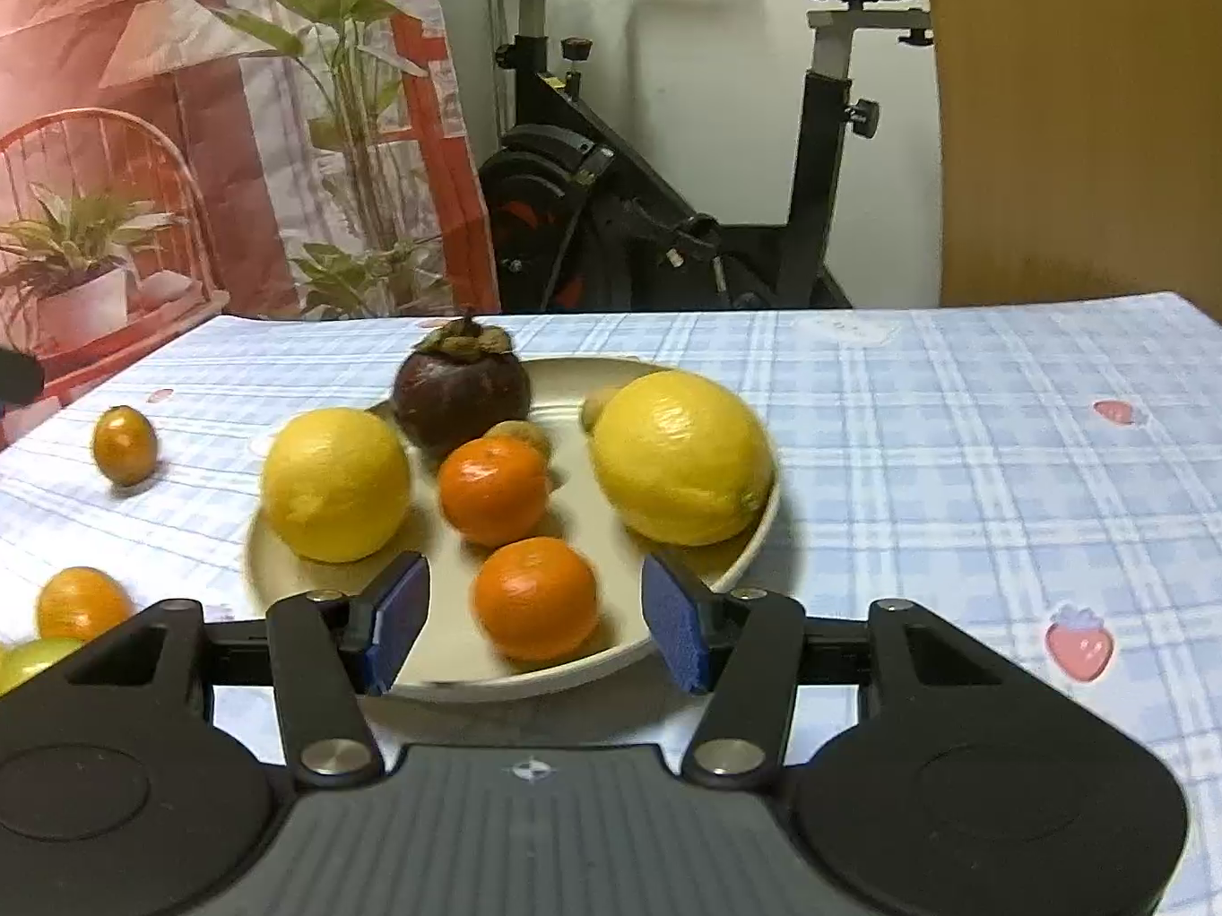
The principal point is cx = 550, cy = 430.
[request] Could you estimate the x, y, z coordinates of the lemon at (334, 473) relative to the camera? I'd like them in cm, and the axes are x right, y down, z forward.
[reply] [-6.7, 2.4, 21.8]
